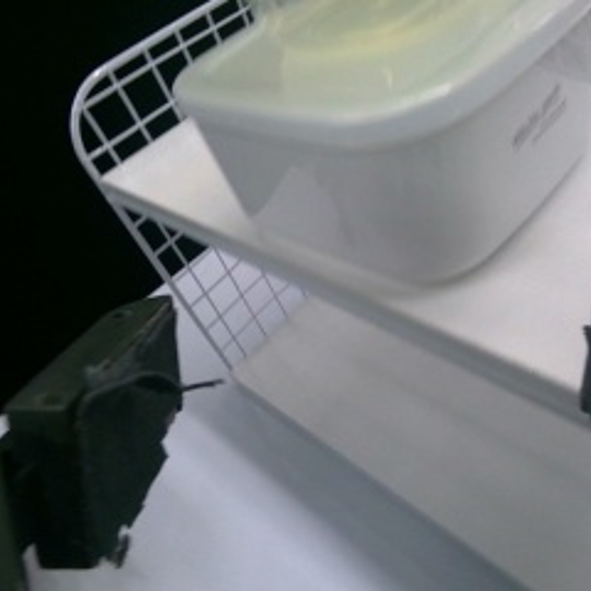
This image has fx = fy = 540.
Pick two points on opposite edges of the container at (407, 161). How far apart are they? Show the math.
Physical span ≈ 13.2 cm
Edge pixels: (208, 142), (587, 142)
Span in the image = 587 - 208 = 379 px
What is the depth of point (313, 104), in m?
0.14
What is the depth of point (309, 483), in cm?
36.4
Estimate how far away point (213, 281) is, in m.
0.56
